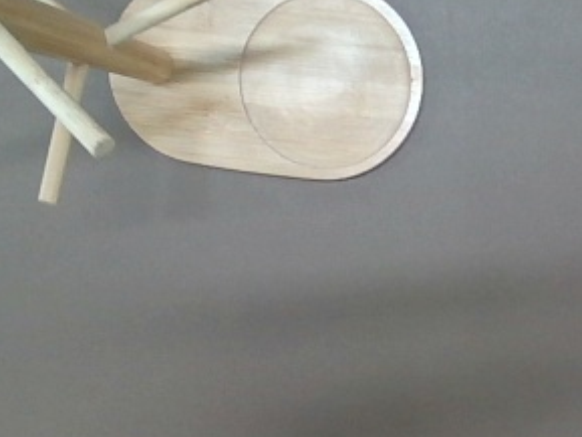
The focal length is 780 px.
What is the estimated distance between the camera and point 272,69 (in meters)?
0.561

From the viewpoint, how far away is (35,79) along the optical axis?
1.071 feet

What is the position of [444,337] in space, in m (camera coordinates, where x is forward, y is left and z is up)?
(0.567, -0.113, -0.088)

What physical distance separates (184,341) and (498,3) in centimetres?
33.2

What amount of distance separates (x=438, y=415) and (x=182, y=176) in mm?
258

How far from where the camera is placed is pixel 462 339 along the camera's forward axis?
56.5 centimetres

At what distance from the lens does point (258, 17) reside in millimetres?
560

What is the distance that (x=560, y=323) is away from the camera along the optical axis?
553 mm

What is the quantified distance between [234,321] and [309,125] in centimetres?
15.4

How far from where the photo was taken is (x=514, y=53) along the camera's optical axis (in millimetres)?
541

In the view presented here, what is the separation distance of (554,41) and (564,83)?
1.16 inches

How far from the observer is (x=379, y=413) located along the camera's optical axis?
1.902ft

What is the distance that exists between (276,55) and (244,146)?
6.6cm

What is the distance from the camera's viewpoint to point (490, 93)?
54.6 centimetres

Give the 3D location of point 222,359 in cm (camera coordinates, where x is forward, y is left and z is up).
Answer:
(59.4, 5.0, -10.6)

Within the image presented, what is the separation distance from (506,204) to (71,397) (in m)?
0.358

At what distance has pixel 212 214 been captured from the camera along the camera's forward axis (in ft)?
1.915

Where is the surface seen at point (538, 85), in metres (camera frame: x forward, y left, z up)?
(0.541, -0.174, 0.094)

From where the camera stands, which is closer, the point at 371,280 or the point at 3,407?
the point at 371,280

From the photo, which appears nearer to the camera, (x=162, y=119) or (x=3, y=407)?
(x=162, y=119)
